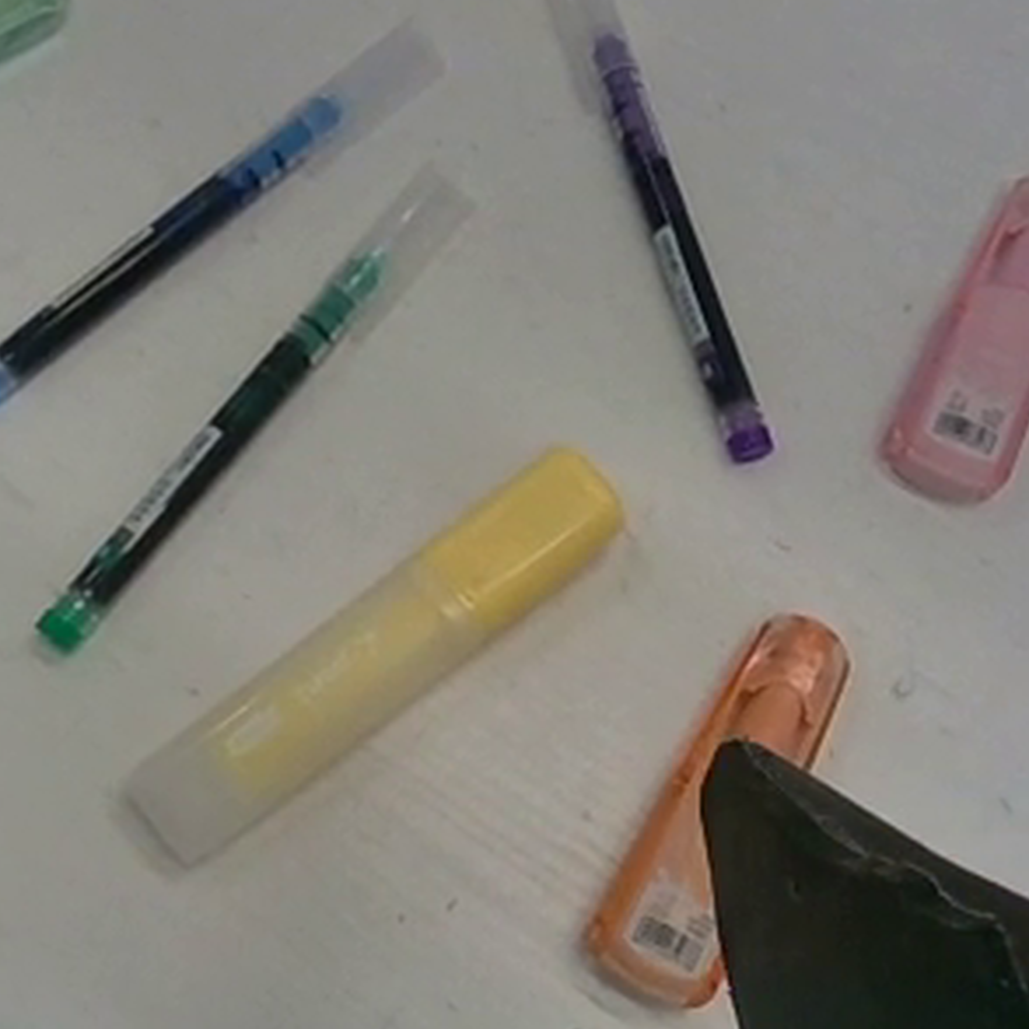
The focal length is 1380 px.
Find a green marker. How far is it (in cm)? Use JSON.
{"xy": [428, 215], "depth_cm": 32.6}
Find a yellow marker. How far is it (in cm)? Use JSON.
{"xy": [519, 547], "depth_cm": 28.6}
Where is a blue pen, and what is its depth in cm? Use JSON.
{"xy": [404, 61], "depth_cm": 33.8}
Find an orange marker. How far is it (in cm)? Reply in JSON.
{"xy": [652, 936], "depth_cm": 26.6}
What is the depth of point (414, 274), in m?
0.32
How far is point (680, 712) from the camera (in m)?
0.29
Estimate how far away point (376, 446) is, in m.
0.31
